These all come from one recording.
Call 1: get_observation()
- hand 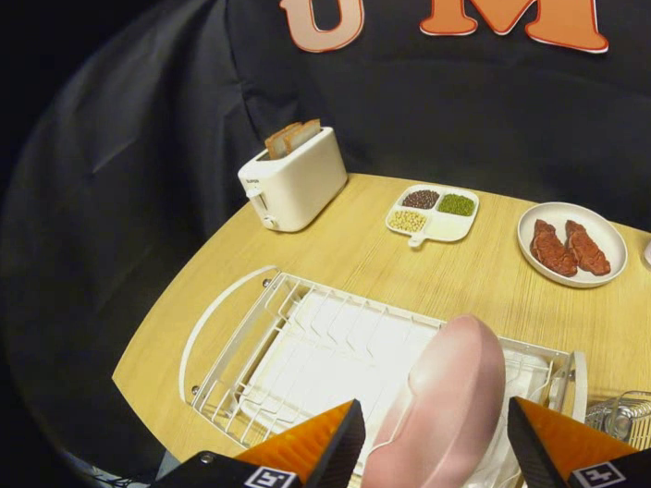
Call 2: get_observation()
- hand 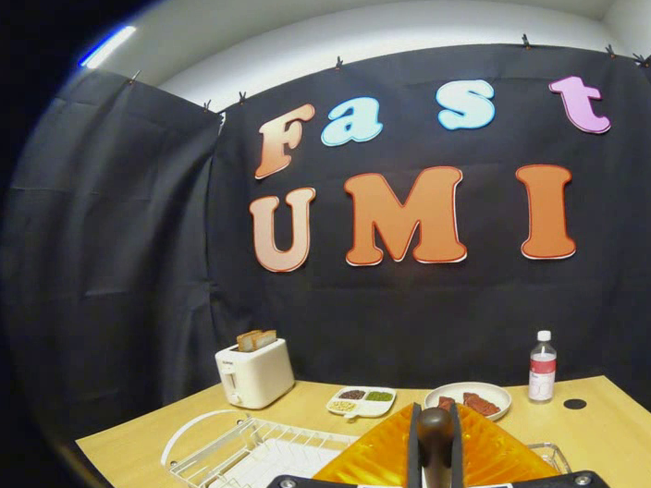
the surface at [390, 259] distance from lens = 79.7 centimetres
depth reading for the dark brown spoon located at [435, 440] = 8.6 centimetres
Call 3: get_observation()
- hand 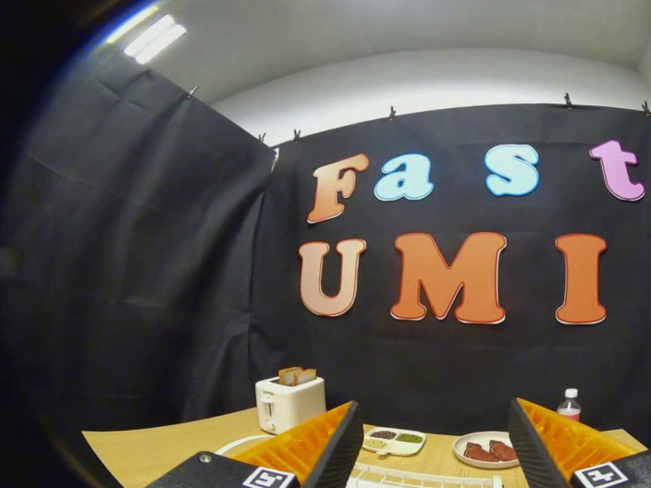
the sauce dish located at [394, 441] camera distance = 57.1 centimetres
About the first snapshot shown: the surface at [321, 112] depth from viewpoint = 73.0 centimetres
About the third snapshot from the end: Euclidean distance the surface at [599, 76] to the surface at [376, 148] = 52.4 centimetres
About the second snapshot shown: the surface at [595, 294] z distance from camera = 52.2 centimetres
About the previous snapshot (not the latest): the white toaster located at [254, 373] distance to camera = 61.9 centimetres
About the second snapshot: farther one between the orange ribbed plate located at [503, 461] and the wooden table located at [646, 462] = The wooden table
